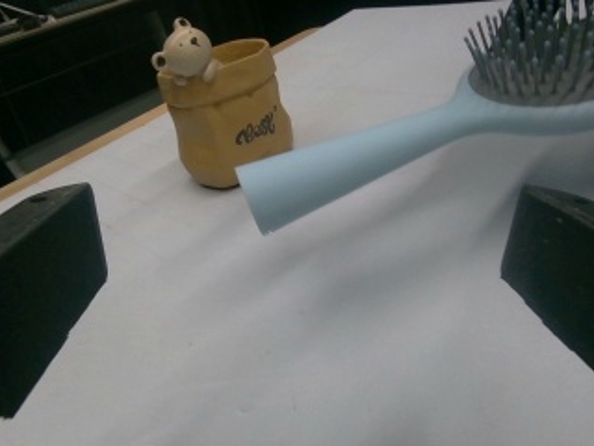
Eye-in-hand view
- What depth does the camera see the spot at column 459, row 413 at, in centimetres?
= 13.1
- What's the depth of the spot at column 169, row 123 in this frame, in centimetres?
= 41.8
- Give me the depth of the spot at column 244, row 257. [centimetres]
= 21.7
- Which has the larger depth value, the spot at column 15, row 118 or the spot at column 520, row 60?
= spot at column 15, row 118
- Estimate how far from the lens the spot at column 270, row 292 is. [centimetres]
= 19.2
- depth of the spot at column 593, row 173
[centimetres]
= 21.1
